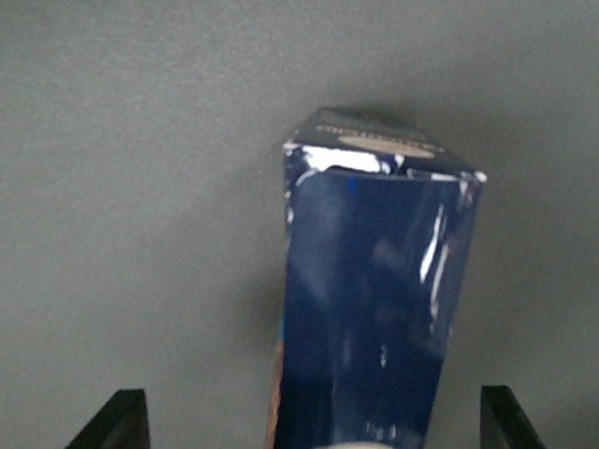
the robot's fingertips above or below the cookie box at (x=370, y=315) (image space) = below
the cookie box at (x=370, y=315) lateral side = right
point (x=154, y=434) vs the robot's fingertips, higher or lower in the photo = lower
